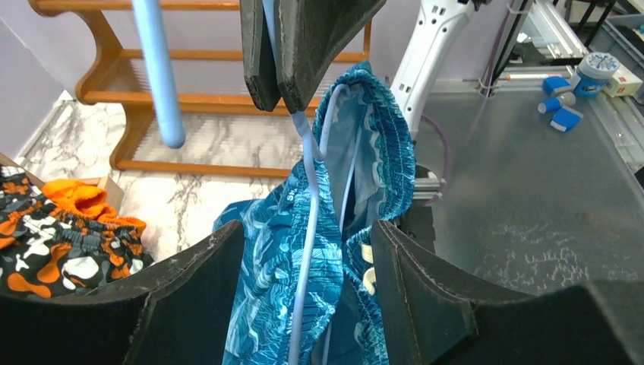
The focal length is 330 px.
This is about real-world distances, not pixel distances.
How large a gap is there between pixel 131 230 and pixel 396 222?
40.7cm

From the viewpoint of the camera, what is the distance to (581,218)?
0.56 meters

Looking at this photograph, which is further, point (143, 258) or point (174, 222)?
point (174, 222)

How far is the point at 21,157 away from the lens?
70.4cm

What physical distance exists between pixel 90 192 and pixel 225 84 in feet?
0.94

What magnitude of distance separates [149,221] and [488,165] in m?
0.65

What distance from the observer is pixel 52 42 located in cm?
73.6

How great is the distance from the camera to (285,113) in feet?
2.35

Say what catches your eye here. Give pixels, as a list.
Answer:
- shorts (261, 270)

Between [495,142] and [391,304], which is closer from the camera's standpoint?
[391,304]

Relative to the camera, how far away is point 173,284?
0.08m

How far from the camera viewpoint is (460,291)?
69mm

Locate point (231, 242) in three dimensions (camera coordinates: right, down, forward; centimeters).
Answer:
(-3.5, 2.1, 12.3)

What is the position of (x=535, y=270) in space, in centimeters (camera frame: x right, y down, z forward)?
(32.9, 13.1, 51.0)

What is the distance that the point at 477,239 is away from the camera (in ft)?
1.79

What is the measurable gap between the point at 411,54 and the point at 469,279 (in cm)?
42.2

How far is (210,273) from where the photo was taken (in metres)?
0.10

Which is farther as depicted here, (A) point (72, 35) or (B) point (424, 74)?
(A) point (72, 35)
